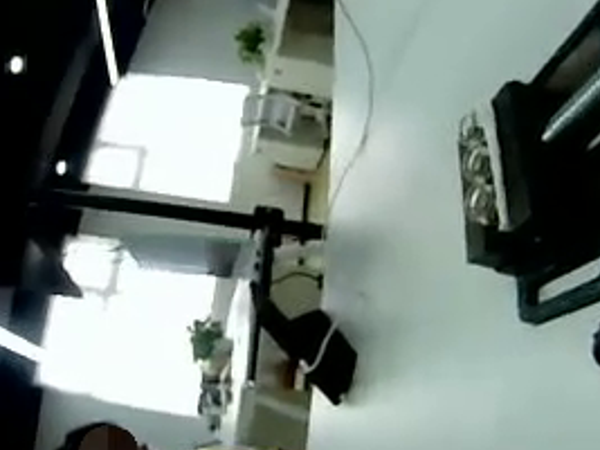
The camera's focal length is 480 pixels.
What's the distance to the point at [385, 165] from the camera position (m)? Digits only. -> 0.56
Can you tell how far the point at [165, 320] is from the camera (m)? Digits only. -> 4.10
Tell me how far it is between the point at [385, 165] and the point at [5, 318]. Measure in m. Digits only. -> 3.96
